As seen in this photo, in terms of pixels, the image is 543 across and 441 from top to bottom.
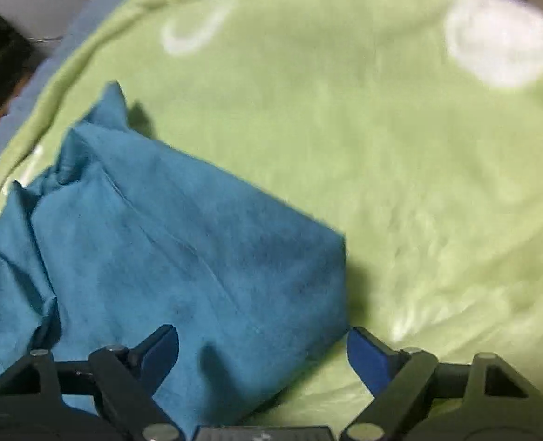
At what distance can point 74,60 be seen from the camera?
0.433 m

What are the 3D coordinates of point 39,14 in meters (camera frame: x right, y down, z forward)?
(-1.115, -1.051, 1.173)

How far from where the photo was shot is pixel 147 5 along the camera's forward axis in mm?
418

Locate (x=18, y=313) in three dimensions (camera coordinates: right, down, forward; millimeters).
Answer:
(-203, 70, 213)

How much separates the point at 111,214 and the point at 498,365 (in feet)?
0.754

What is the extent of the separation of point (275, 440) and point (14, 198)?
34.2 centimetres

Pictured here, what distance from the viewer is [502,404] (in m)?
0.053

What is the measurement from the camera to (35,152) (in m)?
0.405

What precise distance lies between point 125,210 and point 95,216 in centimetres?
3.3

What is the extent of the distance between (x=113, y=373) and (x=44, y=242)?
0.221 metres

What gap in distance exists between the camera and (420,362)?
0.276 ft

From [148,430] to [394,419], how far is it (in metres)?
0.048

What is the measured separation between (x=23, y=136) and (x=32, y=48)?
139.0 centimetres

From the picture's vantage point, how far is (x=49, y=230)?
240 millimetres

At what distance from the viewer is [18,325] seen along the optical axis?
209 mm

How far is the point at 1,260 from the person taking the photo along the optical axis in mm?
242

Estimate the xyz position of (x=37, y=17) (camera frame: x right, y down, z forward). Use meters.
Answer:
(-1.126, -1.040, 1.177)

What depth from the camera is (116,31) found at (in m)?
0.423
